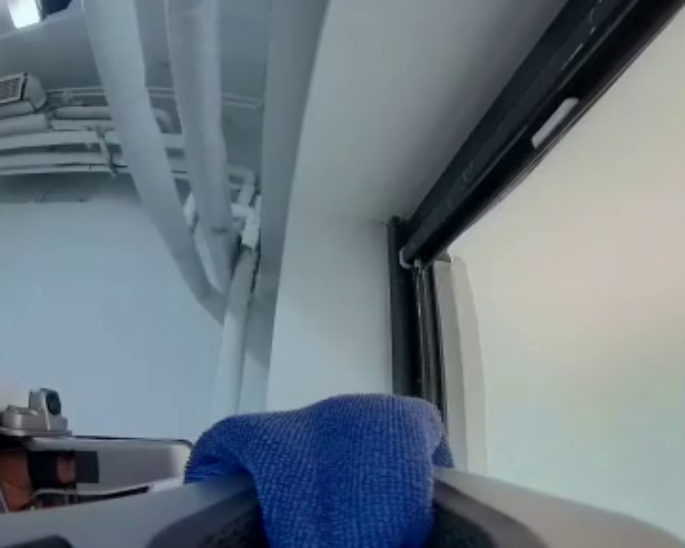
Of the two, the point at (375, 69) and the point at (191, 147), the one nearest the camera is the point at (375, 69).
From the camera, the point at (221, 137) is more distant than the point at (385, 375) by 0.197 m.
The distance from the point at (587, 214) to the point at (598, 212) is 0.018 m.
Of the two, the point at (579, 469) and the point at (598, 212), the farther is the point at (598, 212).
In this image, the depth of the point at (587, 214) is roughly 0.317 m.
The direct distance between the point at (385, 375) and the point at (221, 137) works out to 0.779 m.
